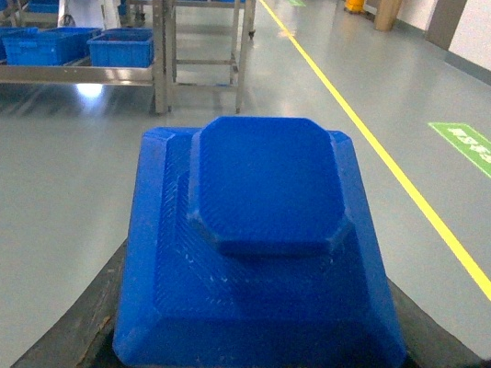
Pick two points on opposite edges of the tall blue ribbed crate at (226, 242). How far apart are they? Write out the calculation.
Real span ≈ 4.6 cm
Endpoints: (128, 242), (376, 242)
Span in the image = 376 - 128 = 248 px
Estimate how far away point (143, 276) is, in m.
0.061
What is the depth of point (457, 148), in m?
2.255
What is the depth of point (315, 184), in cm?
6.3
